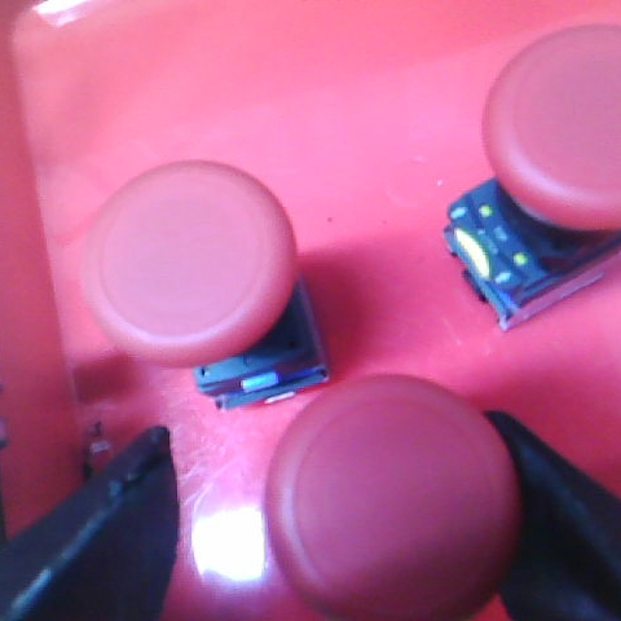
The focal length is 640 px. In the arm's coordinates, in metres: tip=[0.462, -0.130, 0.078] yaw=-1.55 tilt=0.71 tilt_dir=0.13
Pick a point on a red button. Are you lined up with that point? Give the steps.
Red button: at (602, 119)
Going straight down, the gripper lands at: (337, 470)
Error right in the picture ~ 0.049 m
Error up in the picture ~ 0.055 m
Picture right, in the arm's axes = (cos(yaw), sin(yaw)) = (cos(-1.55), sin(-1.55)) = (0.021, -1.000)
Picture up, in the arm's axes = (-sin(yaw), cos(yaw)) = (1.000, 0.021)
Move = error right * picture right + error up * picture up = 0.049 * (0.021, -1.000) + 0.055 * (1.000, 0.021) = (0.056, -0.048) m
New position = tip + move = (0.462, -0.130) + (0.056, -0.048) = (0.518, -0.178) m
Distance to move = sqrt(0.056**2 + (-0.048)**2) = 0.074 m
Lined up (within 0.02 m)? 0.074 >= 0.02, so no
